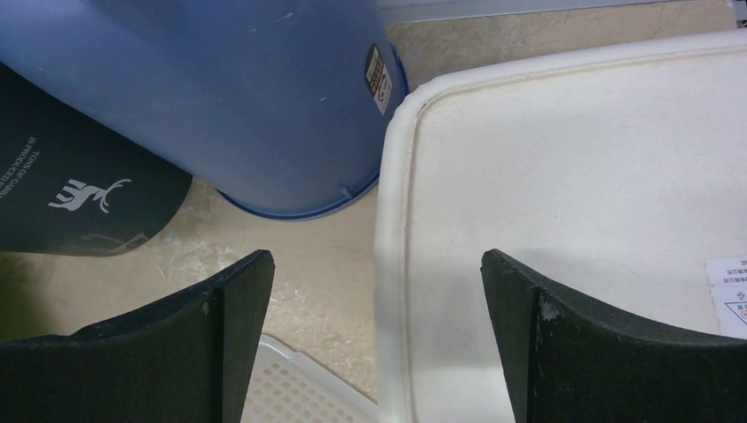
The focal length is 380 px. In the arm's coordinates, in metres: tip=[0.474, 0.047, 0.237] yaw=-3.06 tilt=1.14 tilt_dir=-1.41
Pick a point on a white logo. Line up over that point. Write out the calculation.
White logo: at (81, 189)
Going straight down, the gripper lands at: (386, 264)
Error right in the picture ≈ -0.262 m
Error up in the picture ≈ 0.073 m
Picture right, in the arm's axes = (cos(yaw), sin(yaw)) = (cos(-3.06), sin(-3.06)) = (-0.997, -0.082)
Picture up, in the arm's axes = (-sin(yaw), cos(yaw)) = (0.082, -0.997)
Move = error right × picture right + error up × picture up = -0.262 × (-0.997, -0.082) + 0.073 × (0.082, -0.997) = (0.267, -0.051) m
Goal = tip + move = (0.474, 0.047) + (0.267, -0.051) = (0.741, -0.004) m
Length of the move = √(0.267² + (-0.051)²) = 0.272 m
Lined up before moving (within 0.02 m)? 0.272 ≥ 0.02, so no
